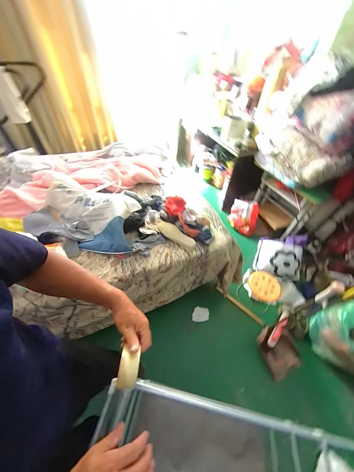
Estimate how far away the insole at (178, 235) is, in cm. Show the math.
Edges: (158, 223), (195, 246)
Actual size ~ 25.0 cm
Size in the image = sqrt((195 - 158)**2 + (246 - 223)**2) = 44 px
Focal length ~ 170 px
Depth = focal length * actual size / size in the image = 170 * 25.0 / 44 = 96.6 cm
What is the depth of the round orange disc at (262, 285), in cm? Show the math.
Edges: (249, 287), (281, 287)
Actual size ~ 24.9 cm
Size in the image = 281 - 249 = 32 px
Depth = focal length * actual size / size in the image = 170 * 24.9 / 32 = 132.3 cm
